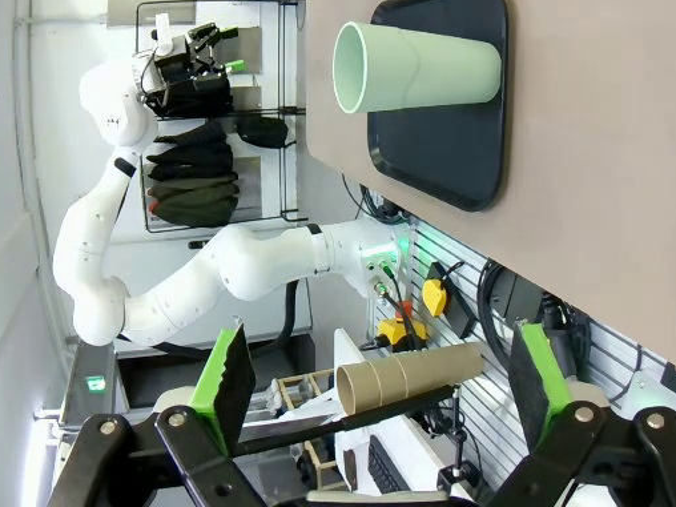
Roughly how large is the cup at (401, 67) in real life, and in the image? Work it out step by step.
Actual size ≈ 17.2 cm
Endpoints: (333, 67), (501, 67)
Size in the image = 501 - 333 = 168 px
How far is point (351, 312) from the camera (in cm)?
354.1
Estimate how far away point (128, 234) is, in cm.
414.8
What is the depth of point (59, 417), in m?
3.147
